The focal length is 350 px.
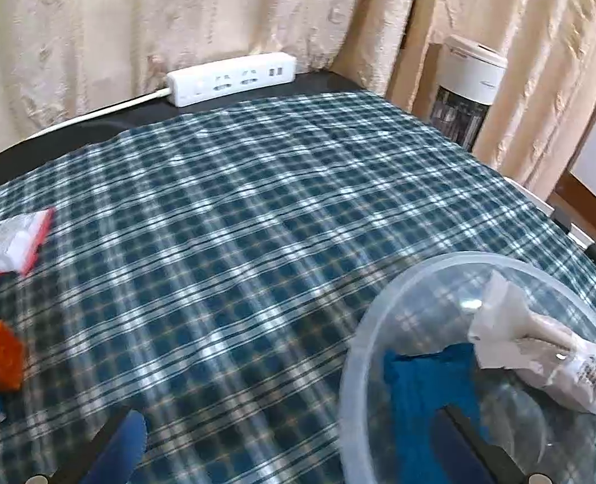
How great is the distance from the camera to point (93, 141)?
1.136 feet

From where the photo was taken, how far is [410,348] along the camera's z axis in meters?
0.20

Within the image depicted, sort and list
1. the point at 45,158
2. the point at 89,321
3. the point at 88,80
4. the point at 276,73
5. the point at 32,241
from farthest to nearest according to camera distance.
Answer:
the point at 276,73, the point at 88,80, the point at 45,158, the point at 32,241, the point at 89,321

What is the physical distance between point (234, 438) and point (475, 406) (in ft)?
0.41

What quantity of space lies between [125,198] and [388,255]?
21.8 cm

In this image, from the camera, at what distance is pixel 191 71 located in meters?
0.40

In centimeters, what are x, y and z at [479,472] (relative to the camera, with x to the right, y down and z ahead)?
(4.6, 5.5, 6.5)

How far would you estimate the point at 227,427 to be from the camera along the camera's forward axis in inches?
6.04

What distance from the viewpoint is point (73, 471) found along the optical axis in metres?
0.06

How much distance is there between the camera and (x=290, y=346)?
0.624ft

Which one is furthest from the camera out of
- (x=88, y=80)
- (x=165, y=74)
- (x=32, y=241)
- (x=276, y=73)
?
(x=276, y=73)

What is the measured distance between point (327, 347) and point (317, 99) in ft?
1.20

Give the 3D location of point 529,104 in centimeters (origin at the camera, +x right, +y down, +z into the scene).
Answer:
(64.0, -42.0, 78.2)

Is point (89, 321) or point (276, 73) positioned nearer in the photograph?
point (89, 321)

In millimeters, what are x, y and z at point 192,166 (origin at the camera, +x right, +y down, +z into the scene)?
(-97, -73, 312)

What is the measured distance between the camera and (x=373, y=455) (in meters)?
0.15

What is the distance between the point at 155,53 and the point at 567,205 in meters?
2.66

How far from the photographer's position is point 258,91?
46.0 cm

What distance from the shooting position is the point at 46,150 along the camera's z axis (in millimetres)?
333

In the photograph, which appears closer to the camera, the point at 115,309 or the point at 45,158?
the point at 115,309

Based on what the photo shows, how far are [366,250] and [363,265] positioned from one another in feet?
0.05

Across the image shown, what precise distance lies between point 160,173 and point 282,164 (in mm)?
112

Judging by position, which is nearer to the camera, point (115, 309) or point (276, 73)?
point (115, 309)
